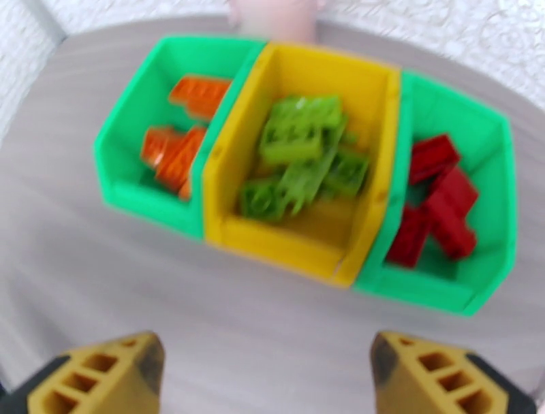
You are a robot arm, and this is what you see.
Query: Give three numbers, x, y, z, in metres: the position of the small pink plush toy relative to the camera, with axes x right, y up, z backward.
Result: (0.015, 0.185, -0.233)
